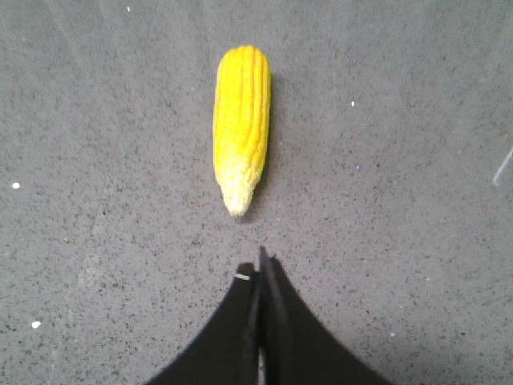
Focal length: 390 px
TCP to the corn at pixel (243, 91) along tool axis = 25cm
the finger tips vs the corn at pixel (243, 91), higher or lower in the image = lower
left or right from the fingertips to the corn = left
